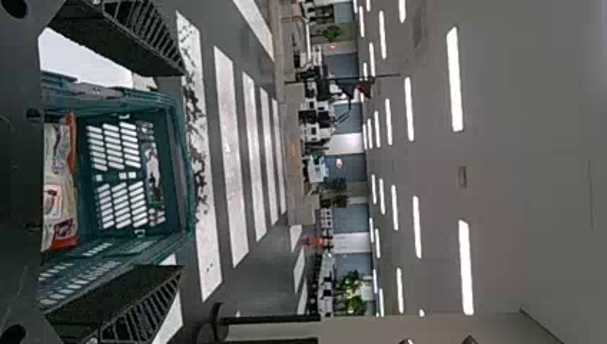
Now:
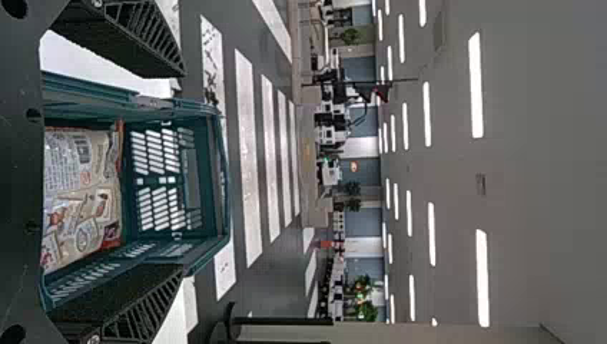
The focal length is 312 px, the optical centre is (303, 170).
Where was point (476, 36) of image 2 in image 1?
[453, 30]
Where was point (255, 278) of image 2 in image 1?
[242, 278]
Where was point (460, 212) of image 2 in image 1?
[443, 205]
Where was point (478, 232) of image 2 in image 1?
[461, 223]
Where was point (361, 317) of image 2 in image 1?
[351, 312]
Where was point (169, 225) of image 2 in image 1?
[131, 222]
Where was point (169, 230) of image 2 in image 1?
[131, 227]
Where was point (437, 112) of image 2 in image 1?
[419, 107]
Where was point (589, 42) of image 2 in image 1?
[558, 35]
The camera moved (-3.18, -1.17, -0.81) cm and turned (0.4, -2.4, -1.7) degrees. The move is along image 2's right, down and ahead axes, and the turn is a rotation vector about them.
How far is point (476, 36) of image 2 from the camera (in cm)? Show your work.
Match in image 1: (453, 30)
Lens distortion: small
Without the rotation = (453, 30) rotated by (-0.4, 2.4, 1.7) degrees = (473, 34)
Disparity in x = 473 - 476 = -3 px, too small to triangulate
Estimated depth ≈ 373.4 cm
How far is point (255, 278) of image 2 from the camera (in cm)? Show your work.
Match in image 1: (242, 278)
Lens distortion: small
Without the rotation = (242, 278) rotated by (-0.4, 2.4, 1.7) degrees = (252, 278)
Disparity in x = 252 - 255 = -3 px, too small to triangulate
Estimated depth ≈ 342.6 cm
